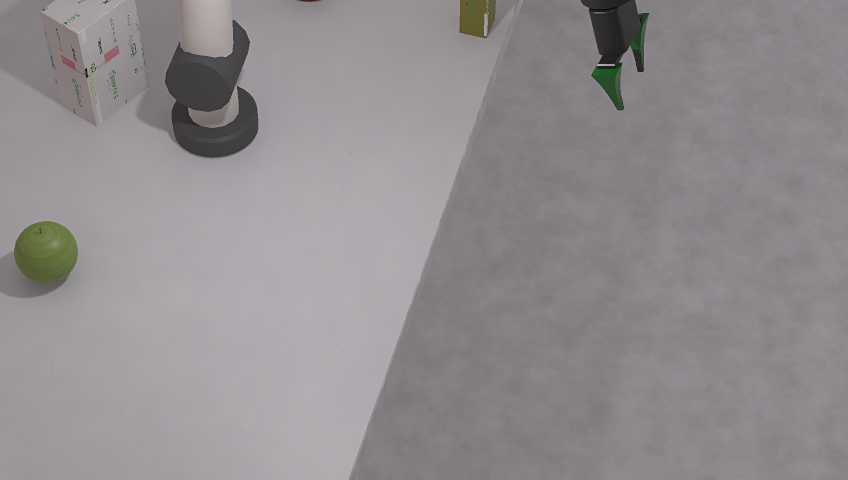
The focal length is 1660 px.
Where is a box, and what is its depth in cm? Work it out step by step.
Position in the image: (95, 55)
Opposite edges: (52, 67), (143, 52)
Apparent size = sqrt((143 - 52)^2 + (67 - 52)^2) = 92 px
Actual size: about 12.0 cm
Distance = focal length * actual size / apparent size = 1660 * 12.0 / 92 = 216.5 cm
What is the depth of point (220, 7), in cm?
202.3
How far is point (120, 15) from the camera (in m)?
2.144
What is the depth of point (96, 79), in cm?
216.8
